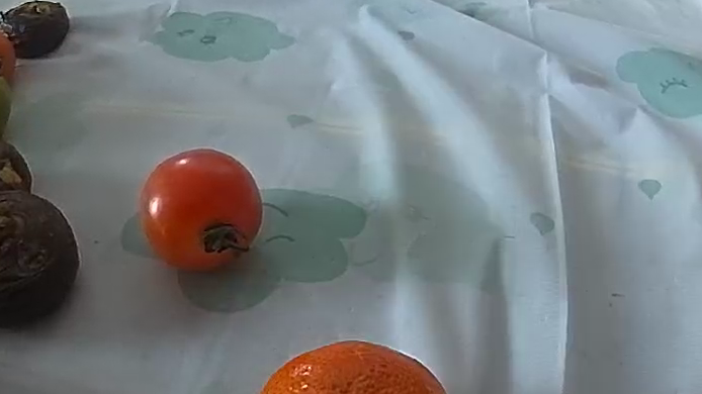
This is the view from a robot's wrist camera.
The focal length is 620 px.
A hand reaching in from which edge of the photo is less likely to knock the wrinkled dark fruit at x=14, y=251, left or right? right
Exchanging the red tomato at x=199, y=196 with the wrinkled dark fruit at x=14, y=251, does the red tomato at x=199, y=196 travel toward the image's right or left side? left
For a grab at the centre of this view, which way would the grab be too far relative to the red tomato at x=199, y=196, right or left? right
